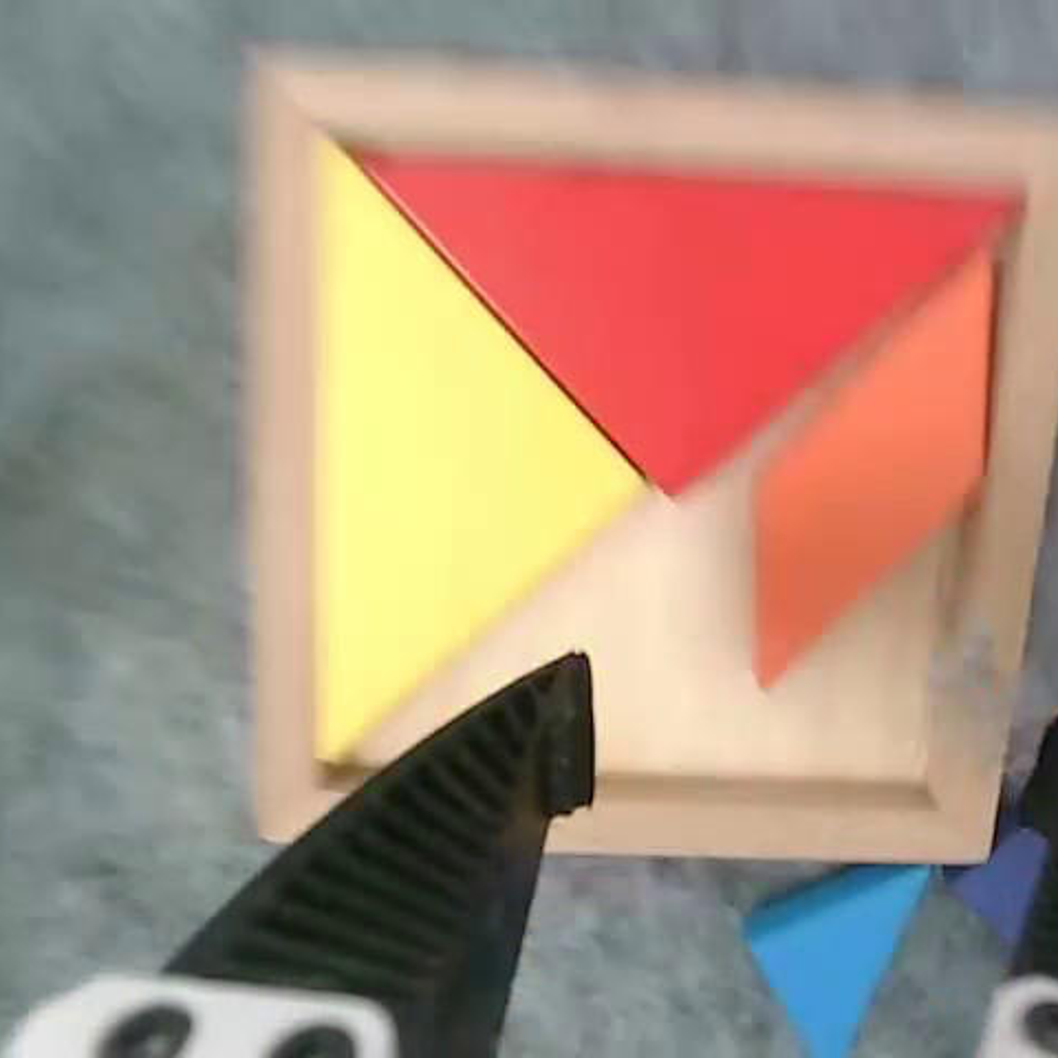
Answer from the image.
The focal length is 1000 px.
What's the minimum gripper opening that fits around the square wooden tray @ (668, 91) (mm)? 129 mm.
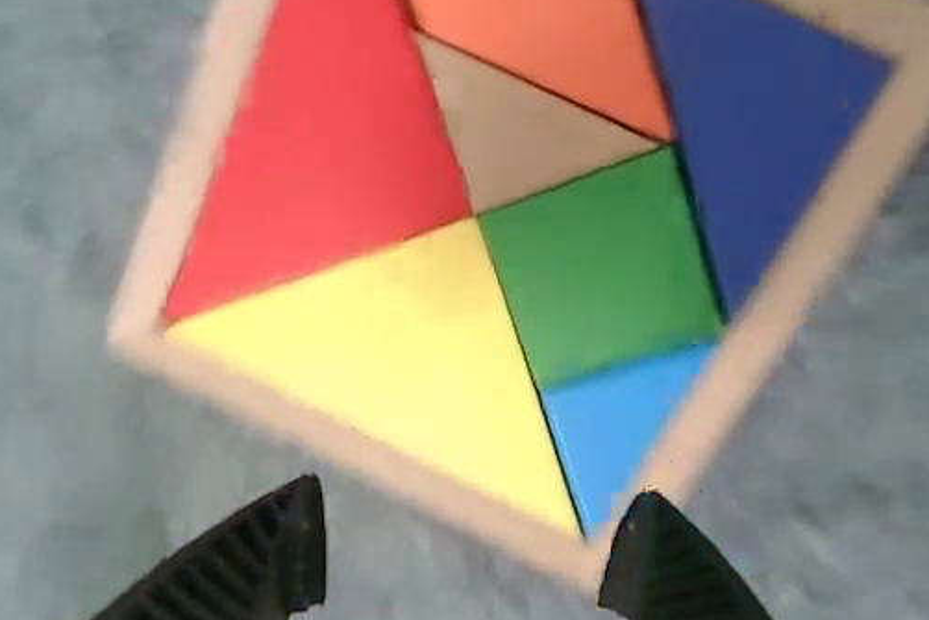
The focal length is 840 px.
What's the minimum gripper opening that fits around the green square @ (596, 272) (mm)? 39 mm.
